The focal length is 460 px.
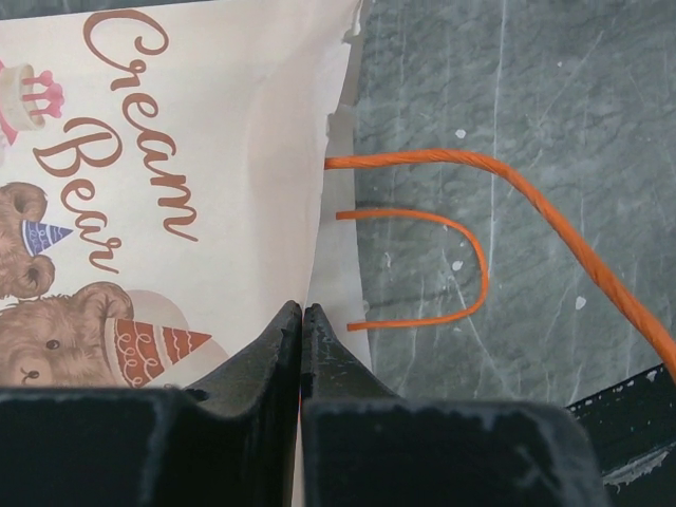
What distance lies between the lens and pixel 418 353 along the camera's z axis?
1.078ft

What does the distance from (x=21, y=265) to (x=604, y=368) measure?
423mm

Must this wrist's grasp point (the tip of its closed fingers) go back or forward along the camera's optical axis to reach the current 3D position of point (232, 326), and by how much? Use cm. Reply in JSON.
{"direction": "forward", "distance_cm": 14.6}

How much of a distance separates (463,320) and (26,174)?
12.05 inches

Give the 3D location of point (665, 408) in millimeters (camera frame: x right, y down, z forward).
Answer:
(264, 125, 372)

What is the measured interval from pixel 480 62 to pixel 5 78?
1.030 feet

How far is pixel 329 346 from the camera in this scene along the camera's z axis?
0.339 feet

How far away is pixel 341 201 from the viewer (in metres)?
0.314

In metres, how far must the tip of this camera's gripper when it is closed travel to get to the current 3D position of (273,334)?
0.036

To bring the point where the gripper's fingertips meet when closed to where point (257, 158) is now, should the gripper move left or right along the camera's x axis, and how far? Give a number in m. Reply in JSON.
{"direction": "left", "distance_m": 0.040}

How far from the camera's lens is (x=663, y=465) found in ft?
1.210

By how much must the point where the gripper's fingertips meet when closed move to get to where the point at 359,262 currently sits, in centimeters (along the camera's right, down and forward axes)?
(2.6, -1.2, 16.9)

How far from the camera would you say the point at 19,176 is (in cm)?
27.2

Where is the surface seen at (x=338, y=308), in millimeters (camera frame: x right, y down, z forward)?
(0, 38, 315)

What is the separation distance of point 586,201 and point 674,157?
0.088 metres

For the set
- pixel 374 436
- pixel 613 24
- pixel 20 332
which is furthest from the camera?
pixel 613 24

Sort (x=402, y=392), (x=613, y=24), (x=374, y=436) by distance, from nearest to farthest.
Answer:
1. (x=374, y=436)
2. (x=402, y=392)
3. (x=613, y=24)

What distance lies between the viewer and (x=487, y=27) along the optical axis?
13.18 inches

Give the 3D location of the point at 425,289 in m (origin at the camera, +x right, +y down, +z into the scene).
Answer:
(0.062, 0.026, 0.328)

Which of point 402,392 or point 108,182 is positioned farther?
point 402,392

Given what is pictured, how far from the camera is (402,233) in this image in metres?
0.324

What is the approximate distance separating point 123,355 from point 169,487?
28.5 cm

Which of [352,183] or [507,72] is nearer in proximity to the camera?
[352,183]

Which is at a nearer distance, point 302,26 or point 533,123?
point 302,26

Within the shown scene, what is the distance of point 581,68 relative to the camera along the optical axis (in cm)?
35.2

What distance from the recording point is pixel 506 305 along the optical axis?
34.2cm
